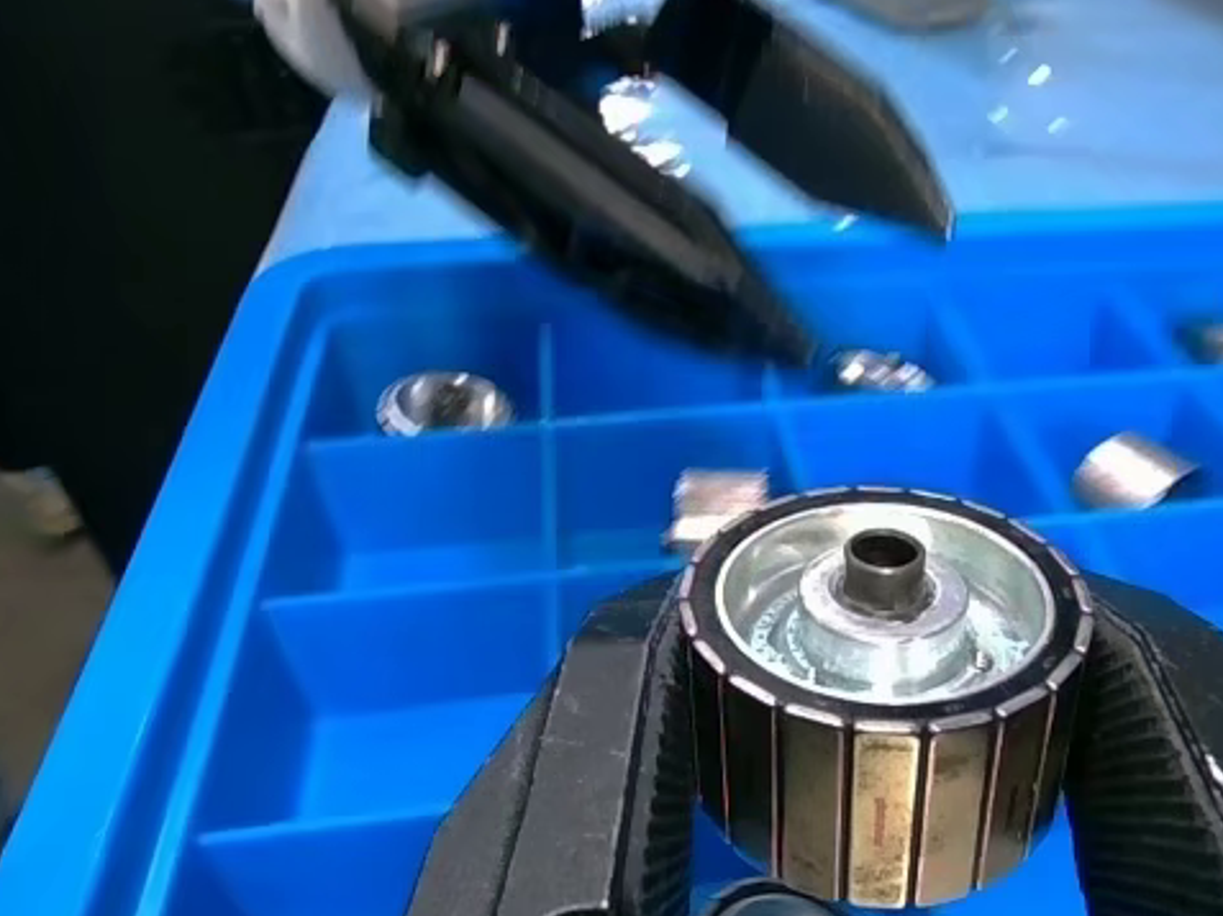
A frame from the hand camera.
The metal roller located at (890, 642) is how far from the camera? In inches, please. 3.1 in.
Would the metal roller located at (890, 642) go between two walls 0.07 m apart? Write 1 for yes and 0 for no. 1
